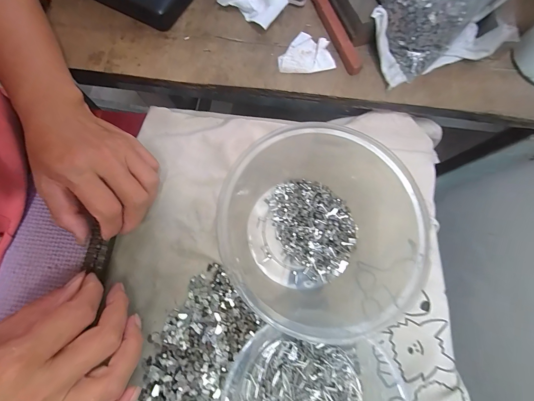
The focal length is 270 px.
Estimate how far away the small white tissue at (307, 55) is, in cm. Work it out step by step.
Opposite edges: (277, 60), (334, 60)
Actual size: about 5.7 cm
Size in pixels = 334 - 277 = 57 px
Distance from the camera = focal length * actual size / size in pixels = 270 * 5.7 / 57 = 27.0 cm
